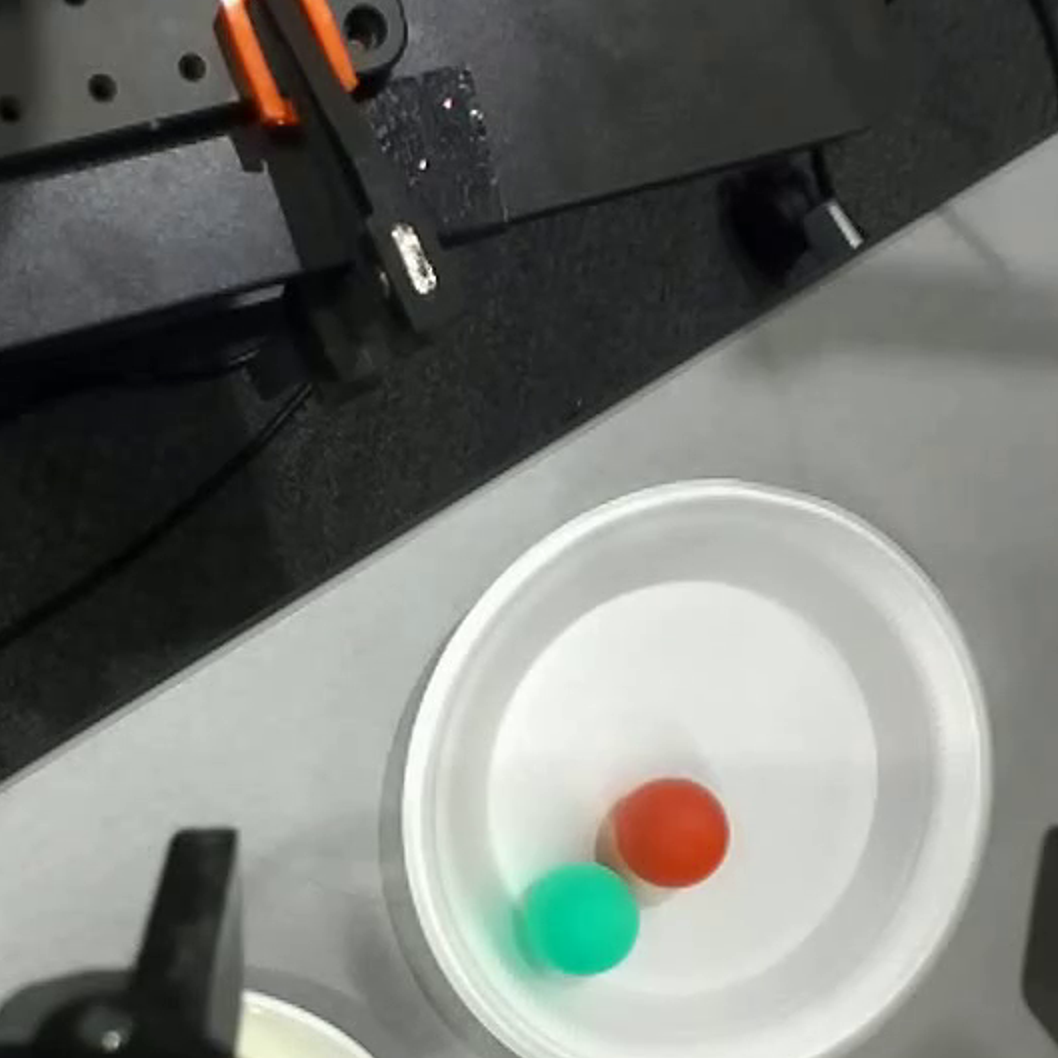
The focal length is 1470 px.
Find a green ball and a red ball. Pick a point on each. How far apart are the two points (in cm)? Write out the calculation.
Green ball: at (575, 913), depth ≈ 49.6 cm
Red ball: at (665, 823), depth ≈ 50.2 cm
Gap across the image ≈ 4.4 cm
Depth gap = 50.2 − 49.6 = 0.6 cm
Straight-line distance = √(gap across the image² + depth gap²) = √(4.4² + 0.6²) = 4.4 cm
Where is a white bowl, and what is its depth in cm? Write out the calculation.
Position in the image: (709, 639)
Edge pixels: (403, 795), (989, 795)
Span in pixels = 989 − 403 = 586 px
True span ≈ 21.7 cm
Distance = focal length × true span / span in pixels = 1470 × 21.7 / 586 = 54.4 cm
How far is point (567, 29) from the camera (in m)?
0.49
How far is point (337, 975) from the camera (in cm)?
52.4
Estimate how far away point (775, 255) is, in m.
1.38
